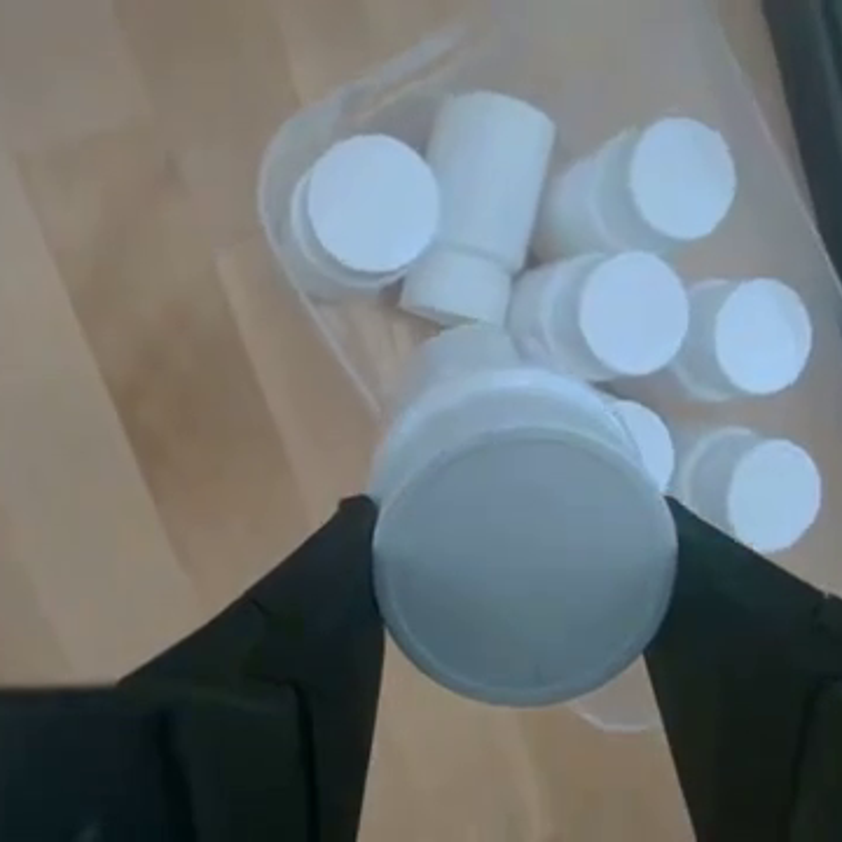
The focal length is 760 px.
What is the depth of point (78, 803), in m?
0.04
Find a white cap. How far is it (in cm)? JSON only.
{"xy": [684, 178], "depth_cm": 22.2}
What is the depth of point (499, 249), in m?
0.24
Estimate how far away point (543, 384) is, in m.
0.10
